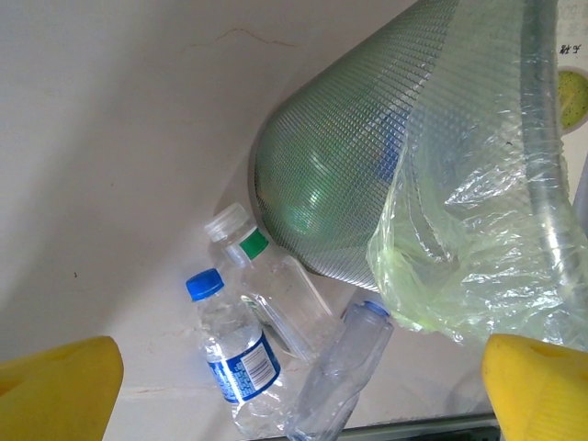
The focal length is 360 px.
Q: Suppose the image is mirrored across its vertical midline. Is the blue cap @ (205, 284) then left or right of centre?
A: Right.
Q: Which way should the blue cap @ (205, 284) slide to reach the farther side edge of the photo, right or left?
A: Right.
